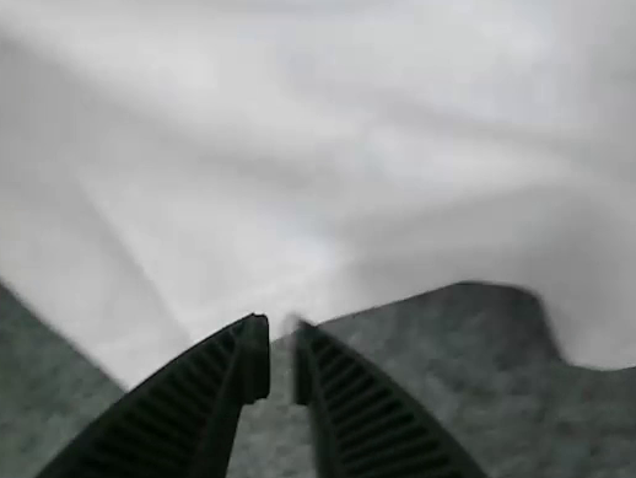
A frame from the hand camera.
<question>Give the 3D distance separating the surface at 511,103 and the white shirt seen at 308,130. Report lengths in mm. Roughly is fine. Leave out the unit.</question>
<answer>52</answer>
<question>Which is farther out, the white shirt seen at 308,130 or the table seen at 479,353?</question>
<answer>table</answer>
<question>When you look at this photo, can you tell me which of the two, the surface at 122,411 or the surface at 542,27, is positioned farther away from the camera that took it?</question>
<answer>surface at 542,27</answer>
